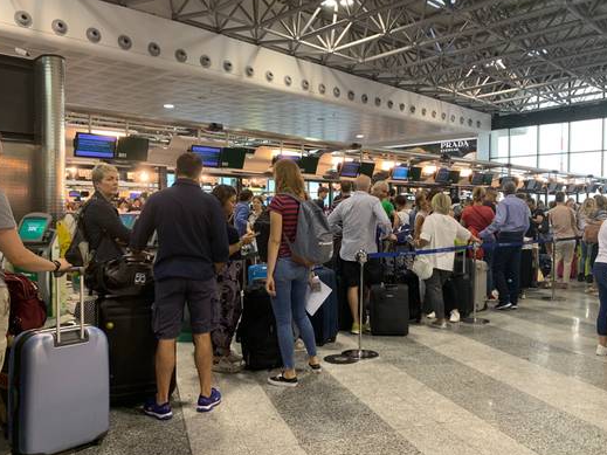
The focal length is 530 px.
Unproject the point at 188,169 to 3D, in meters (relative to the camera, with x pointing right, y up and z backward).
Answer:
(-0.70, 0.36, -3.25)

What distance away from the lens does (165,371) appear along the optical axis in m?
3.17

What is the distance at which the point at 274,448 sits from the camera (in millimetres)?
2800

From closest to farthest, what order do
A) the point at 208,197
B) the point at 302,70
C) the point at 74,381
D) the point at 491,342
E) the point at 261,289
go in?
the point at 74,381 < the point at 208,197 < the point at 261,289 < the point at 491,342 < the point at 302,70

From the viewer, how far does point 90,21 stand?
997cm

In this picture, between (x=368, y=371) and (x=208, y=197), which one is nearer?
(x=208, y=197)

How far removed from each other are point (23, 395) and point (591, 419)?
10.4 ft

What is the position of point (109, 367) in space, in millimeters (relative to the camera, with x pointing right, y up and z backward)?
(-1152, -834, -3173)

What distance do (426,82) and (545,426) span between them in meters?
15.4

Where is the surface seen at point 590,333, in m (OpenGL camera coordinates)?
(2.99, -1.11, -5.39)

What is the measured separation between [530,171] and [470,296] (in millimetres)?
13478

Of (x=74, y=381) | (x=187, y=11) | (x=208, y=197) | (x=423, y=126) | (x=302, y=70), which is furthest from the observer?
(x=423, y=126)

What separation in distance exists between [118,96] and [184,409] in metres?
12.2

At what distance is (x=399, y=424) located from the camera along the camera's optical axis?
3106 mm

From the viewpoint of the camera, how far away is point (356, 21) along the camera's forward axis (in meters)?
12.0

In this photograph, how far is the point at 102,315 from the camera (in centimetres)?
321

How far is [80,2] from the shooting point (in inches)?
385

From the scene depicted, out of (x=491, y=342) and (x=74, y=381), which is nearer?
(x=74, y=381)

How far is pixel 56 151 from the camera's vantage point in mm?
5283

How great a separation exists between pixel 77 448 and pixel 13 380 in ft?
1.63

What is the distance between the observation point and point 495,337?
526 cm

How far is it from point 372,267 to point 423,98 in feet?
47.3

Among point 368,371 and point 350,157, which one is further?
point 350,157
